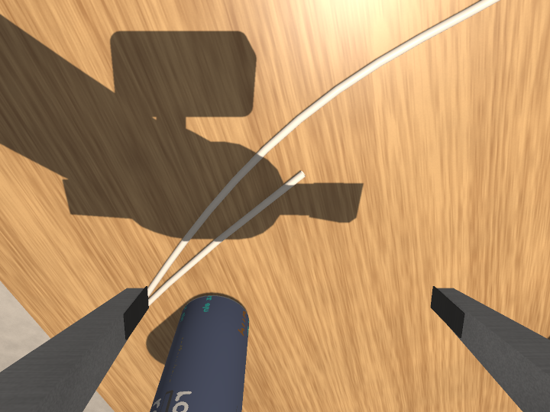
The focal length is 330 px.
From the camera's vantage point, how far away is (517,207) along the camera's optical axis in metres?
0.215

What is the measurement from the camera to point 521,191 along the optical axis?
210mm

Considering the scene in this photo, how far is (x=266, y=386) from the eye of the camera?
30.6 centimetres

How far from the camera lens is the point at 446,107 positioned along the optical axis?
0.185 m

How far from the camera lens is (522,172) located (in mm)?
203

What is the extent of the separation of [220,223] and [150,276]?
71 millimetres

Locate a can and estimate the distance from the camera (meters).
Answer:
[205, 358], 0.199 meters

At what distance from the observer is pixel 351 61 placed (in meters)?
0.173

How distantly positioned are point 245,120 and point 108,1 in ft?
0.283

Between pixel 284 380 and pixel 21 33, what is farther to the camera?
pixel 284 380

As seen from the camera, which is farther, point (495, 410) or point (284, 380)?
point (495, 410)

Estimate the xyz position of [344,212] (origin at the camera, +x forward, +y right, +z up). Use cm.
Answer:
(21.7, 4.5, -0.4)

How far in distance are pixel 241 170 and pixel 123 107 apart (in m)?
0.074

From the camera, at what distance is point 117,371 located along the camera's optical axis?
0.295 meters

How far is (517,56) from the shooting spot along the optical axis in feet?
0.566

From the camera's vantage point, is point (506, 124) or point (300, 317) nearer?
point (506, 124)

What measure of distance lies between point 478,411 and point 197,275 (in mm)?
310

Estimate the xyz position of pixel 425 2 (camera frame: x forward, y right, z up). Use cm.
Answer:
(16.1, 7.3, 9.9)
